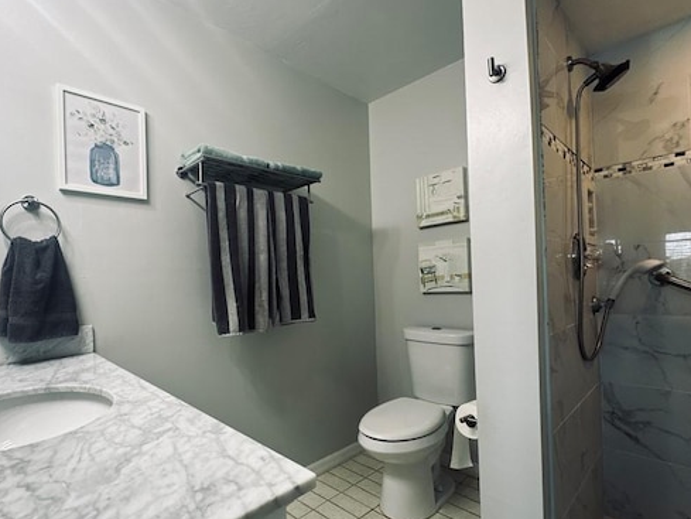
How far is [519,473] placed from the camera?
3.43 ft

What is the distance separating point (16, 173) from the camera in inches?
43.0

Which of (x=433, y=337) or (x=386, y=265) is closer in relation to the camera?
(x=433, y=337)

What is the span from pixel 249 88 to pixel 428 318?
1600 mm

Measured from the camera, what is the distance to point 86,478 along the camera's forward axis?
0.42 metres

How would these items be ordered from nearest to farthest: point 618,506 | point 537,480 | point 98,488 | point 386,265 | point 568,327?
point 98,488 → point 537,480 → point 568,327 → point 618,506 → point 386,265

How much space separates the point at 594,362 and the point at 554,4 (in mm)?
1392

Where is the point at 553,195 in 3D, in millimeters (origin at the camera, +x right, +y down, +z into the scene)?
(643, -194, 1209)

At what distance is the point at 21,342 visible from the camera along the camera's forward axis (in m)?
1.03

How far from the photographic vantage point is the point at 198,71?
1.62 metres

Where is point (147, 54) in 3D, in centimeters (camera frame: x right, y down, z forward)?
(-84, -86, 146)

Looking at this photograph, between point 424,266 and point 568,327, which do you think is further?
point 424,266

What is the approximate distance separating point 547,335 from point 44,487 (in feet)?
3.84

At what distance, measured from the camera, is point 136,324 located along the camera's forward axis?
4.38 ft

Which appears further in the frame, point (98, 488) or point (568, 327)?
point (568, 327)

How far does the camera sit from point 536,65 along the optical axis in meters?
1.14

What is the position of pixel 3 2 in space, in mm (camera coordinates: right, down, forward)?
(-1140, -852, 1110)

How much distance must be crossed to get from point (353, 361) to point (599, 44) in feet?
6.42

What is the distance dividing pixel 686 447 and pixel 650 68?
5.14 feet

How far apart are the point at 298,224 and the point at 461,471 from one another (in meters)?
1.62

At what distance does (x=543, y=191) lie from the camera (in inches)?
43.9

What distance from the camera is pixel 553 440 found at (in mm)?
1097

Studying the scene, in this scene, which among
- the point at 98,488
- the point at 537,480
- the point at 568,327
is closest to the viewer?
the point at 98,488
